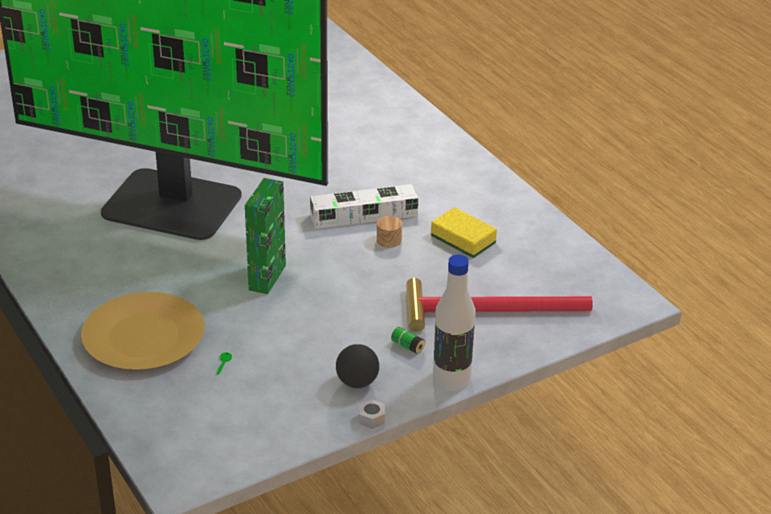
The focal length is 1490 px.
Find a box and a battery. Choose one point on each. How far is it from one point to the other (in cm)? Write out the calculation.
Box: at (363, 206), depth ≈ 264.1 cm
Battery: at (408, 340), depth ≈ 236.9 cm
Offset in the image plane ≈ 23.6 cm
Depth offset = 264.1 - 236.9 = 27.2 cm
Distance = √(offset in the image plane² + depth offset²) = √(23.6² + 27.2²) = 36.0 cm
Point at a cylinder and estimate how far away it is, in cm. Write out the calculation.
Pixel: (389, 231)
Opposite edges: (389, 216), (389, 247)
Size in the image = 247 - 216 = 31 px
True size ≈ 5.5 cm
Distance from the camera = focal length × true size / size in the image = 1490 × 5.5 / 31 = 264.4 cm
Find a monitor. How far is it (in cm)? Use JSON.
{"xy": [177, 93], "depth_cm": 254.5}
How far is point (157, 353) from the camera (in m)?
2.360
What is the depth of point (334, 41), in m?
3.208
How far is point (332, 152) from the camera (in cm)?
285.0
